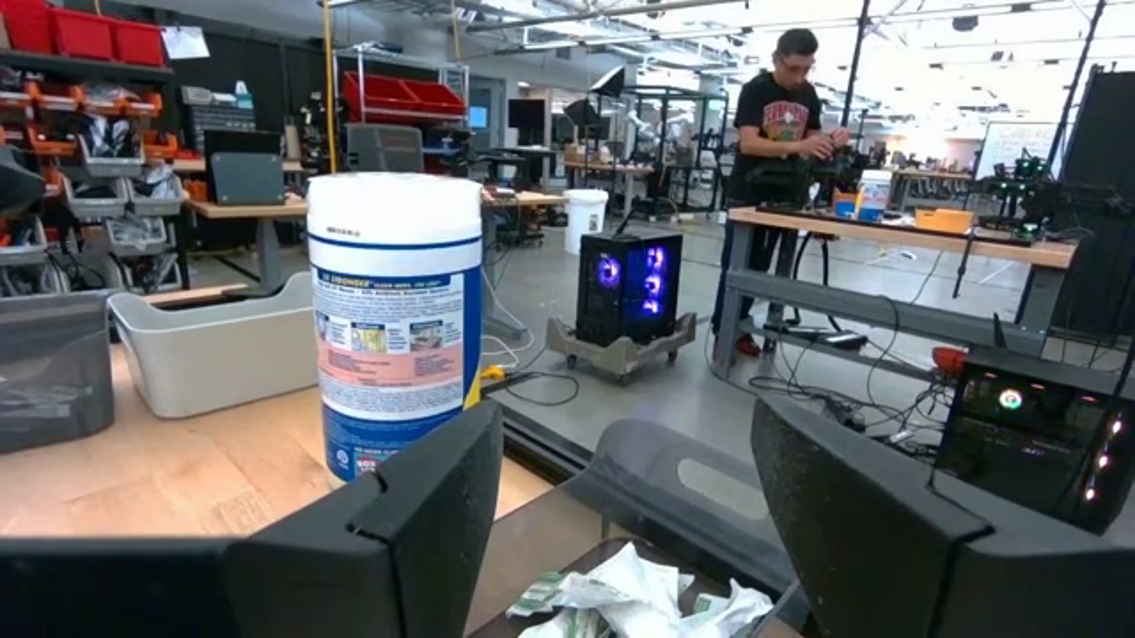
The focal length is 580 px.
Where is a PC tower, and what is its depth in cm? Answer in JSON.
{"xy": [628, 263], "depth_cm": 234.5}
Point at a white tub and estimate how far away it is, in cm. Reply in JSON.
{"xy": [222, 355], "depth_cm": 49.3}
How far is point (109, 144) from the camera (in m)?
2.125
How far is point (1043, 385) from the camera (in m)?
1.661
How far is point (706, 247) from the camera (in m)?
4.774
